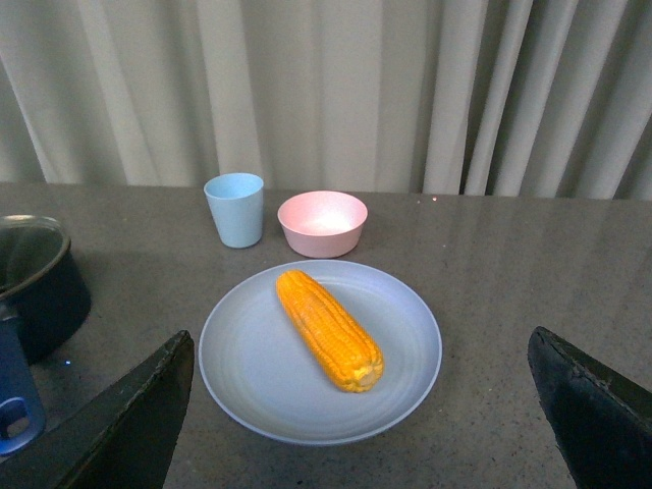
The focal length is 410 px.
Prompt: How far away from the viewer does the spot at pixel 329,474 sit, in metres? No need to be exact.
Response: 0.30 m

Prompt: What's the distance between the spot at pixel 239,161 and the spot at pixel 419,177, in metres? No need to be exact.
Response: 0.31 m

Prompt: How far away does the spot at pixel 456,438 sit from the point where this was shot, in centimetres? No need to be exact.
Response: 33 cm

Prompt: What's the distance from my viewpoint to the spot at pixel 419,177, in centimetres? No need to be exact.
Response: 71 cm

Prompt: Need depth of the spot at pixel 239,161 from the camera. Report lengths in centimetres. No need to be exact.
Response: 70 cm

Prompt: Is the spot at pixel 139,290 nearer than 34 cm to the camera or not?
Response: No

